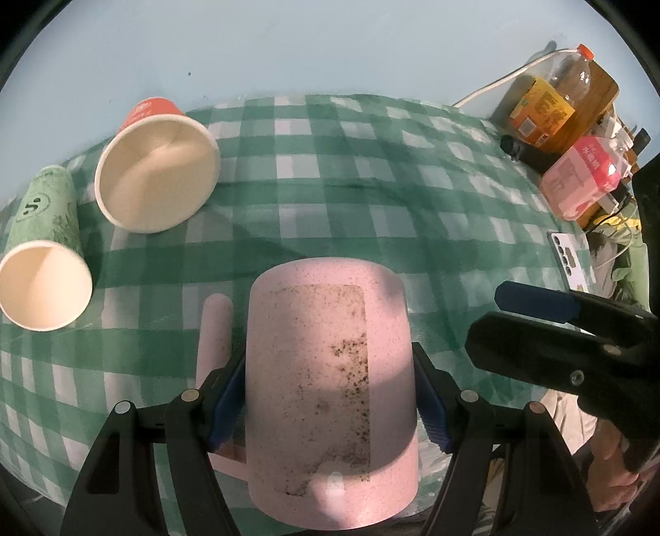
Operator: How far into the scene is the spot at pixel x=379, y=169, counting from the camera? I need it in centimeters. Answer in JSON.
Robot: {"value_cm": 21.4}
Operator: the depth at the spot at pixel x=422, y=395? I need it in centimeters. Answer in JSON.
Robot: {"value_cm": 8.2}
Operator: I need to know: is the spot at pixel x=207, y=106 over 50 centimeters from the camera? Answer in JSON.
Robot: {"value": false}
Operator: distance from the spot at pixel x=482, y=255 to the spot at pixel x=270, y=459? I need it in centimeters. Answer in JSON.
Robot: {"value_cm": 22.2}
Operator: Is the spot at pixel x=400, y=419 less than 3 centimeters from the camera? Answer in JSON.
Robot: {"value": false}
